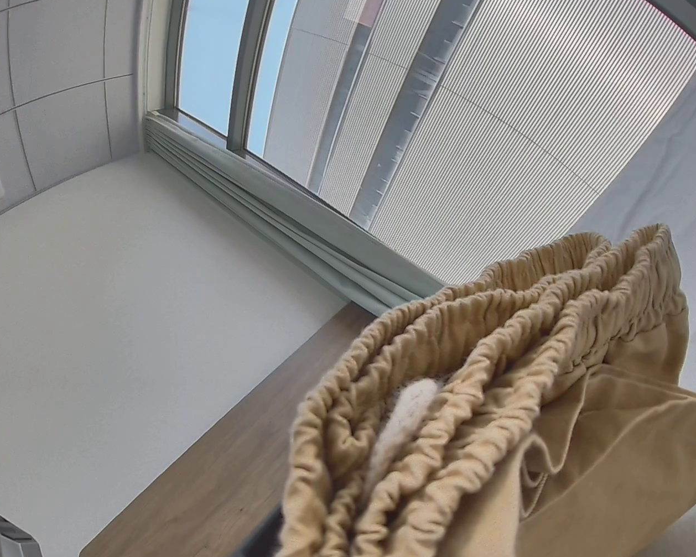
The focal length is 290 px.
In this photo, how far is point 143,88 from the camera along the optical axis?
161.0 centimetres

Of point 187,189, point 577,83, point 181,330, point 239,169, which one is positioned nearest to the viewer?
point 577,83

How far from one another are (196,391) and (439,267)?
3.416 feet

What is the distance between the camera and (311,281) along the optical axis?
56.66 inches

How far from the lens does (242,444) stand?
31.63 inches

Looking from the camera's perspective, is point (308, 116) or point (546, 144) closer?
point (546, 144)

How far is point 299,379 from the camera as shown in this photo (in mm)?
1025

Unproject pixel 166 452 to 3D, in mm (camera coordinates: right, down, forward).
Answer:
(-593, 537, 728)

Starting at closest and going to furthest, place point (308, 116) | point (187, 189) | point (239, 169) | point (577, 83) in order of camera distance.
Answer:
point (577, 83) < point (308, 116) < point (239, 169) < point (187, 189)

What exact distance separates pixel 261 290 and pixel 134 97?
5.821ft

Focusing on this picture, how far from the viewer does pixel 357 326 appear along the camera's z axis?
1.258m

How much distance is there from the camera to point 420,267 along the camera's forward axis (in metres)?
1.128

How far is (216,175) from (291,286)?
0.802m

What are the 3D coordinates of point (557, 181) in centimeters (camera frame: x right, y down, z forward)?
(66.1, -33.0, 77.0)

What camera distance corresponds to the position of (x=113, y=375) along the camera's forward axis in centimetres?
84.9

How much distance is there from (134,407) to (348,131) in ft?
4.374

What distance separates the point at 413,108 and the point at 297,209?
651 mm

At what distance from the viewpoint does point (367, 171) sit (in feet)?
3.856

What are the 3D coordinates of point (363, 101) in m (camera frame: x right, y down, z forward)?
(0.054, -0.711, 1.066)

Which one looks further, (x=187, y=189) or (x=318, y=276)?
(x=187, y=189)

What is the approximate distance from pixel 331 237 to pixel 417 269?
0.397m

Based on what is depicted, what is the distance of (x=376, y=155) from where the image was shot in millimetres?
1125

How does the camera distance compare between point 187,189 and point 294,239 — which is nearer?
point 294,239
